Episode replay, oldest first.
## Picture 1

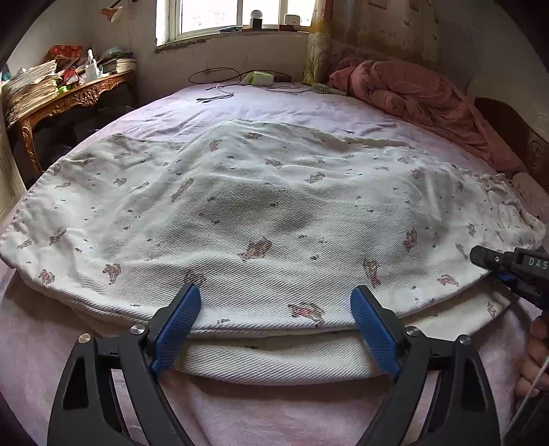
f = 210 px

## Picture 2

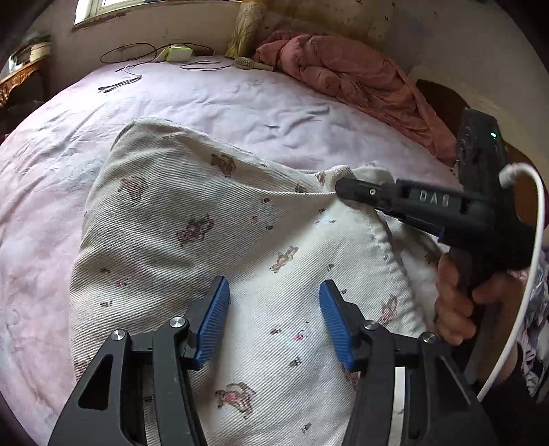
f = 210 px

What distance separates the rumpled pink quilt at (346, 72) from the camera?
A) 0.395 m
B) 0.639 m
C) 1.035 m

B

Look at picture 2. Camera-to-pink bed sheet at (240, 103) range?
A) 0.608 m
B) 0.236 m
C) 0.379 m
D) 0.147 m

C

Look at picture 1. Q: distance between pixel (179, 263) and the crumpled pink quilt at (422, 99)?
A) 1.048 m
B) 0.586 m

A

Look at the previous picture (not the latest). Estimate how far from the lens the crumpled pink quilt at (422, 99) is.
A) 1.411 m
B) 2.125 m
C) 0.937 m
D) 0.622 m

D

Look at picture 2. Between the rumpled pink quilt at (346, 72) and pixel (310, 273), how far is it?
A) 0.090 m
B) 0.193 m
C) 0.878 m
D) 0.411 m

C

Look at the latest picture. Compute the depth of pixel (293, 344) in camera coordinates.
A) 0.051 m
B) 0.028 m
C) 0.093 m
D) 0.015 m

C

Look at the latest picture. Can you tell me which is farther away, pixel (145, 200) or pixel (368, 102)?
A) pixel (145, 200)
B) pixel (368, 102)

B

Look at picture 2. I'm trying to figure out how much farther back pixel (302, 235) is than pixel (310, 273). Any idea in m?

0.022 m

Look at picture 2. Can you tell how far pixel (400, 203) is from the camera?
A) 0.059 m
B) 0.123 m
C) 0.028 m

B

